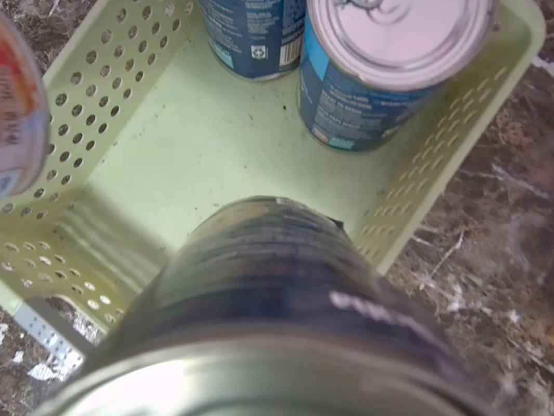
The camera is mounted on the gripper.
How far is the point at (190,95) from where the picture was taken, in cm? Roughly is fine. 28 centimetres.
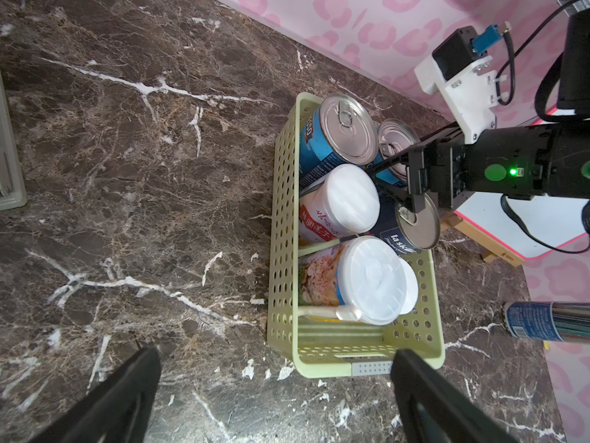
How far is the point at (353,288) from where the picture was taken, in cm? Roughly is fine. 19 centimetres.
